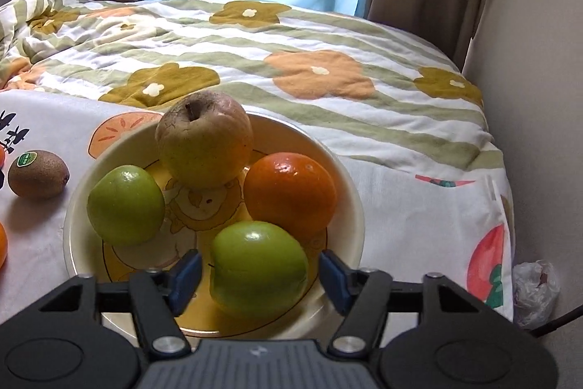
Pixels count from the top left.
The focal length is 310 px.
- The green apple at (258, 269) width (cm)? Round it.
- About 4 centimetres across.
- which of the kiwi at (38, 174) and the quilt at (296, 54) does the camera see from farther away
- The quilt sits farther back.
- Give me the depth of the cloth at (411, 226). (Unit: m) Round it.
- It's roughly 0.22 metres from the lens.
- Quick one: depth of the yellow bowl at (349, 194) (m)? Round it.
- It's 0.20 metres away.
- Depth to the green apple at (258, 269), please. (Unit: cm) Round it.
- Looks like 12 centimetres.
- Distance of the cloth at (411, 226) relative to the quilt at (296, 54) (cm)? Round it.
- approx 69 centimetres
